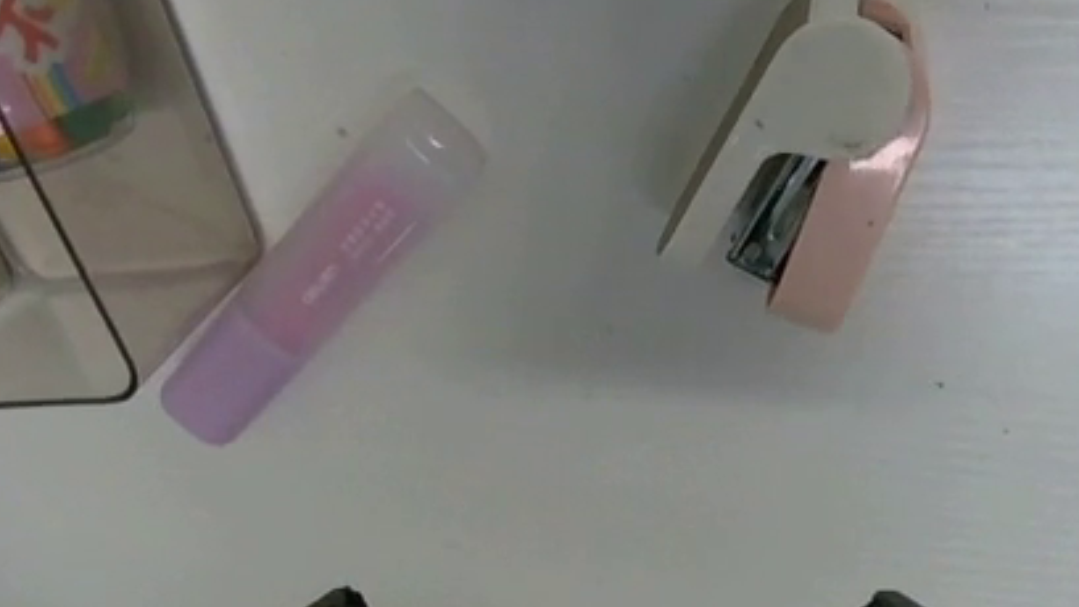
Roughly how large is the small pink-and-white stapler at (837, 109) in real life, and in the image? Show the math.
Actual span ≈ 5.7 cm
Endpoints: (754, 276), (890, 4)
Span in pixels = √((890 - 754)² + (276 - 4)²) = 304 px
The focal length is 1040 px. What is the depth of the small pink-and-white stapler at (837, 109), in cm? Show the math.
Depth = focal length × actual span / span in pixels = 1040 × 5.7 / 304 = 19.5 cm
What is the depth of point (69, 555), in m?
0.349
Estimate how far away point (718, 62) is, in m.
0.209
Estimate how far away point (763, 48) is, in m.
0.203
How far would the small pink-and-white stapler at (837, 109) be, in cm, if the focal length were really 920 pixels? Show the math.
Depth = focal length × actual span / span in pixels = 920 × 5.7 / 304 = 17.2 cm
